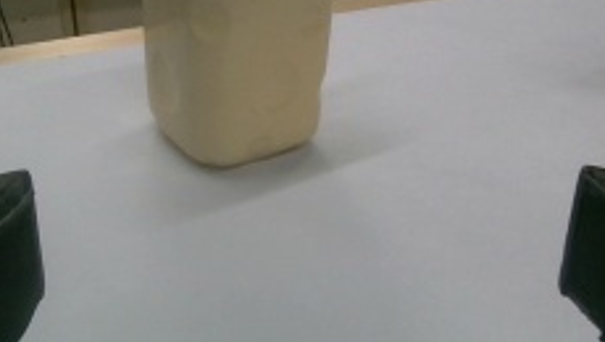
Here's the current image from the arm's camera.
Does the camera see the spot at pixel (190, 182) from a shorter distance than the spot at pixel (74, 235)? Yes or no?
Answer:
No.
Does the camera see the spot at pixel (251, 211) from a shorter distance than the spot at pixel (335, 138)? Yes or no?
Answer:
Yes.
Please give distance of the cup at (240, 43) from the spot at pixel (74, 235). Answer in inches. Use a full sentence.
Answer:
Taking depth into account, the cup at (240, 43) and the spot at pixel (74, 235) are 4.6 inches apart.
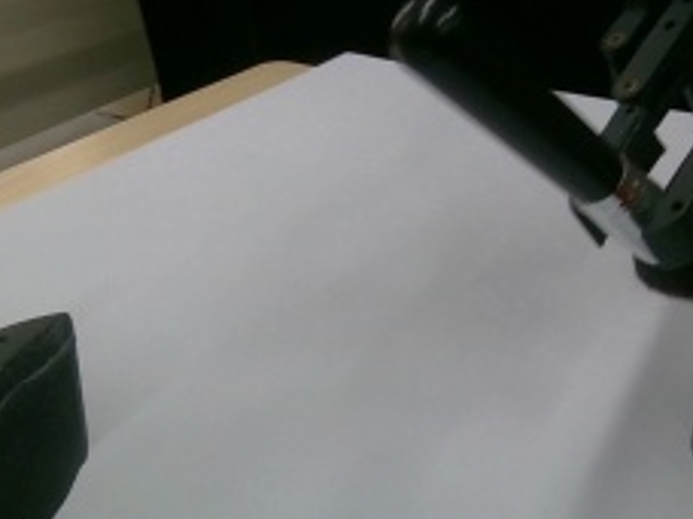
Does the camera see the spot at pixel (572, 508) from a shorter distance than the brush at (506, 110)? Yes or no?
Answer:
No.
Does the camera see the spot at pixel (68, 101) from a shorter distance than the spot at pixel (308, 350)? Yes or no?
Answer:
No.
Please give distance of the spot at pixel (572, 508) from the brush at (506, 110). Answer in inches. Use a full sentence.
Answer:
Taking depth into account, the spot at pixel (572, 508) and the brush at (506, 110) are 6.2 inches apart.
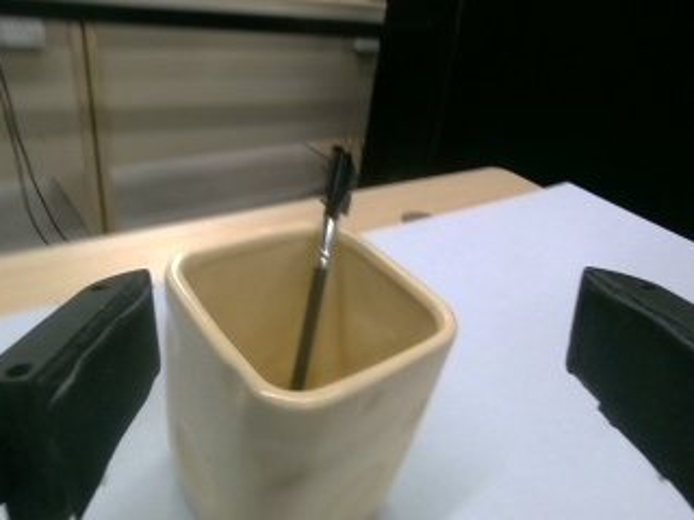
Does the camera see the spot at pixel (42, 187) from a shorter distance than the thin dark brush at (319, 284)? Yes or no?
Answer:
No.
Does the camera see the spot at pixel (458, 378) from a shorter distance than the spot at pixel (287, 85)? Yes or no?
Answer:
Yes.
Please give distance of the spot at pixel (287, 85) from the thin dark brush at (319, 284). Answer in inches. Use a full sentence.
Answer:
Taking depth into account, the spot at pixel (287, 85) and the thin dark brush at (319, 284) are 61.6 inches apart.
